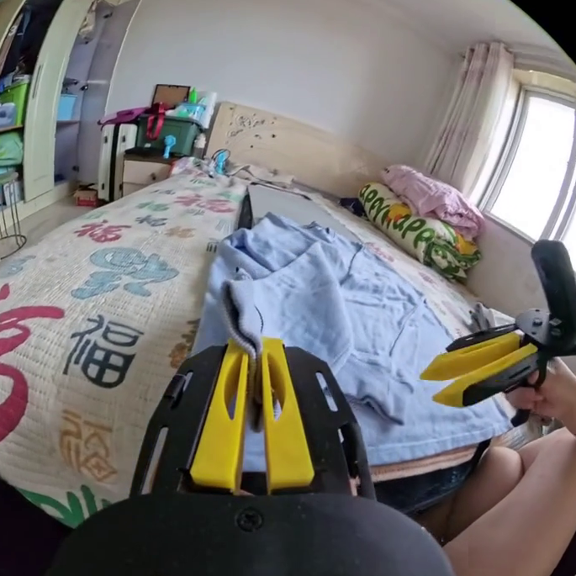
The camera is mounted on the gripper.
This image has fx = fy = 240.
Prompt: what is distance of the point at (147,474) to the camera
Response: 4.7 centimetres or so.

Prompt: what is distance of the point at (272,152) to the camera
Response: 210.7 centimetres or so.

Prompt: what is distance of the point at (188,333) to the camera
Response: 27.5 centimetres or so.

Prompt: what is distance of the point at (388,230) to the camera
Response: 166.5 centimetres or so.

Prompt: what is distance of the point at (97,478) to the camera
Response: 12.5 centimetres or so.

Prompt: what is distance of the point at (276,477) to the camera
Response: 5.2 centimetres or so.

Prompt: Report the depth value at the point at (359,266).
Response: Roughly 66.6 centimetres.

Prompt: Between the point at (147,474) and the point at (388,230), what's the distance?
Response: 186.0 centimetres or so.

